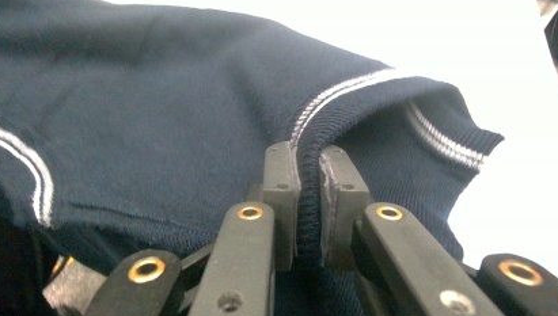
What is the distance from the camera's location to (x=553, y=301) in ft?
0.163

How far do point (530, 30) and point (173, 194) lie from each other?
1.327 feet

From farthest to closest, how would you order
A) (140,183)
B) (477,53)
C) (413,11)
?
(413,11), (477,53), (140,183)

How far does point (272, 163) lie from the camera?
9.6cm

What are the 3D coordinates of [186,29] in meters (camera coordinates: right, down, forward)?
(-0.072, -0.101, 0.231)

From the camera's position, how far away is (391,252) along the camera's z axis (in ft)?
0.194

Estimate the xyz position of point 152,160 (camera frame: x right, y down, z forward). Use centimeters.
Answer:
(-7.2, 0.2, 16.7)

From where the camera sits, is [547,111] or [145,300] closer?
[145,300]

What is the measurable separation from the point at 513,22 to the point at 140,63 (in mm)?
399

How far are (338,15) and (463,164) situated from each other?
0.773 ft

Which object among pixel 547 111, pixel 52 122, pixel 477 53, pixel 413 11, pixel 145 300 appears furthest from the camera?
pixel 413 11

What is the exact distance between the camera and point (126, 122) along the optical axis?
18.7 centimetres

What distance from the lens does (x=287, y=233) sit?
85mm

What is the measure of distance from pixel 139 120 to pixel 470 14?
382 mm

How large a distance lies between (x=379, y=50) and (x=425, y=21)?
102 mm

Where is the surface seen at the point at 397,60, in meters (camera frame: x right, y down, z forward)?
(0.107, -0.089, 0.267)

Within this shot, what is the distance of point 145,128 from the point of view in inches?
7.24

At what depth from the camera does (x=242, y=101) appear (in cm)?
18.8

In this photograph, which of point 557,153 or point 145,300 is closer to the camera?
point 145,300

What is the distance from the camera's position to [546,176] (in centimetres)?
18.3

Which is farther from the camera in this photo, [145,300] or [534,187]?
[534,187]

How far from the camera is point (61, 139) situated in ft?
0.579

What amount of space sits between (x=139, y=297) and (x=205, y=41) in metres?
0.211
